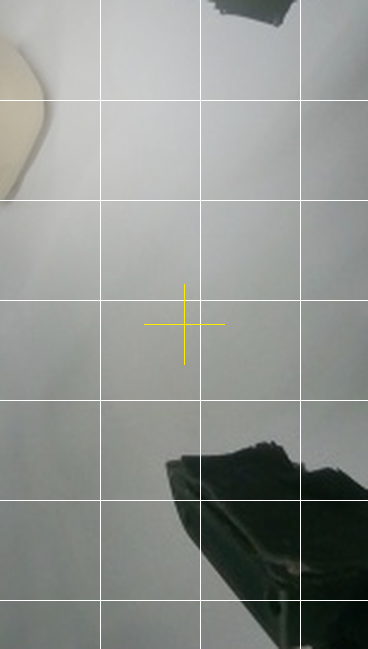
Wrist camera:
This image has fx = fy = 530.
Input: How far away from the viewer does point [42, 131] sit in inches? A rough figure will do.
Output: ~11 inches
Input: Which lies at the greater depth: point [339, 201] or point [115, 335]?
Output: point [115, 335]
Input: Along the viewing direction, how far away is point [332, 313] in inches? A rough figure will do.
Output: ~7 inches
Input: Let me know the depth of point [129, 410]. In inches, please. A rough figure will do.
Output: ~9 inches
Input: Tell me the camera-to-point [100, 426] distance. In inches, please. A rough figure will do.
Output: ~10 inches
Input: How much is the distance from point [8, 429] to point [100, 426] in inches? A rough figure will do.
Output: ~4 inches
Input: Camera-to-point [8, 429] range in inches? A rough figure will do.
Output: ~12 inches
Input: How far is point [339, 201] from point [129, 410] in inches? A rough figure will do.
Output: ~5 inches
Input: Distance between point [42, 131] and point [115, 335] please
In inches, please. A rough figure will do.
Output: ~5 inches
